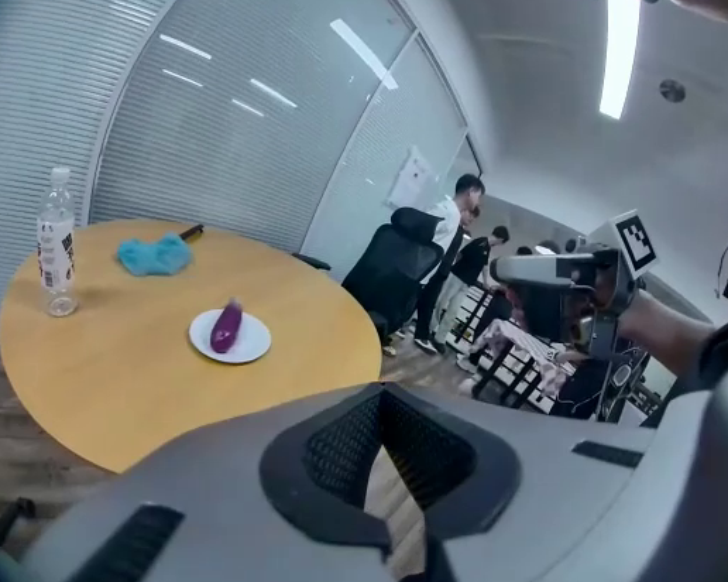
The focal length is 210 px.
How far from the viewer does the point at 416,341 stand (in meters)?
2.407

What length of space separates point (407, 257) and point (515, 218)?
2497 mm

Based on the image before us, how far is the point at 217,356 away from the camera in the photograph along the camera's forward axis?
1.070 ft

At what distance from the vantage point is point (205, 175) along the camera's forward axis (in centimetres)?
75.0

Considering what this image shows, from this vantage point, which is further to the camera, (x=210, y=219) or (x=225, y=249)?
(x=210, y=219)

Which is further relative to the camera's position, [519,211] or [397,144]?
[519,211]

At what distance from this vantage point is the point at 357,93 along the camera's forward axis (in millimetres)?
938

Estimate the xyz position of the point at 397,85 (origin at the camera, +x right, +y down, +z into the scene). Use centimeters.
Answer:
(19.4, -134.1, 103.1)

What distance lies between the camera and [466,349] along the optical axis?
2579 millimetres

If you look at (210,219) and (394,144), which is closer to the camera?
(210,219)

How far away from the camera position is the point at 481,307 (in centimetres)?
256.3

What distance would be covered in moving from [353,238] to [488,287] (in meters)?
1.987

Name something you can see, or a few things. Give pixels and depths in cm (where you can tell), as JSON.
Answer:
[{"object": "blue cloth", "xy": [154, 254]}, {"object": "eggplant", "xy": [225, 327], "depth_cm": 35.6}]

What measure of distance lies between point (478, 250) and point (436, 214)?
5.711ft

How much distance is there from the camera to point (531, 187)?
201.2cm

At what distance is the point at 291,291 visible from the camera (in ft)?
2.265

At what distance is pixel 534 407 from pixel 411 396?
3017 millimetres

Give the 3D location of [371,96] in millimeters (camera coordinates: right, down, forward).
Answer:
(27, -1165, 994)
